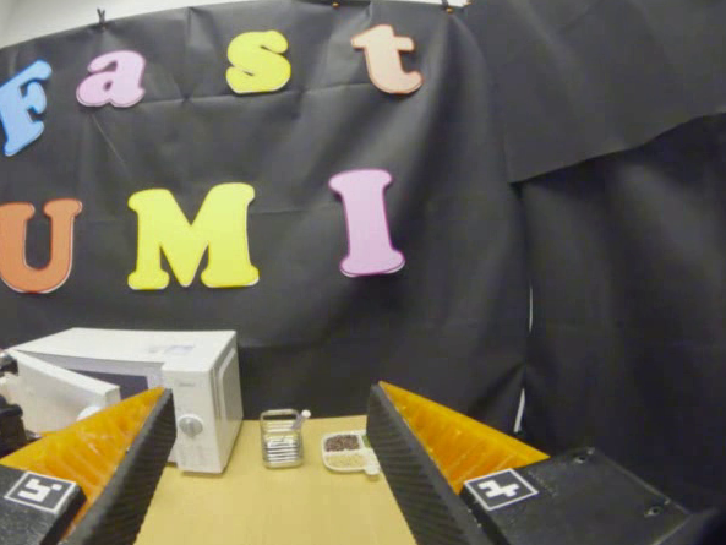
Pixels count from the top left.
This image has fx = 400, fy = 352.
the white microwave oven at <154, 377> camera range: 0.528 m
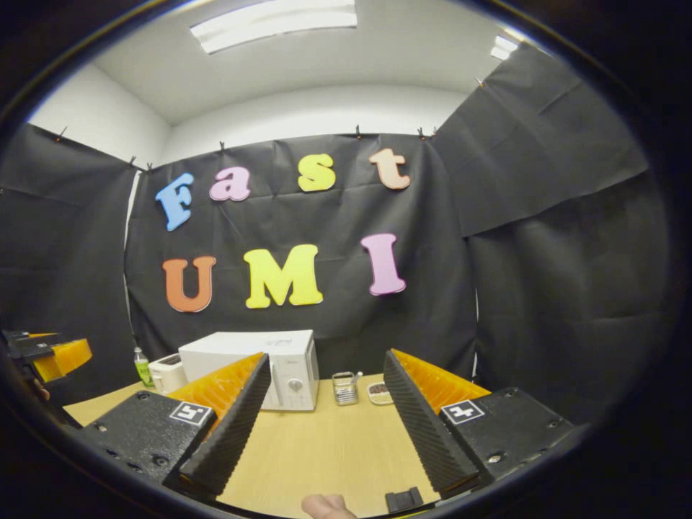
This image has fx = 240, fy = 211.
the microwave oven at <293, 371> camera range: 0.514 m
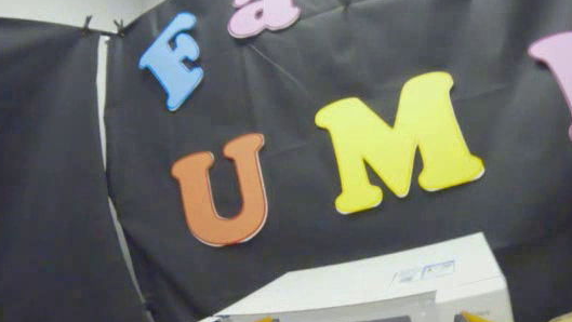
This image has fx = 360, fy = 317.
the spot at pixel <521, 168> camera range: 0.551 m
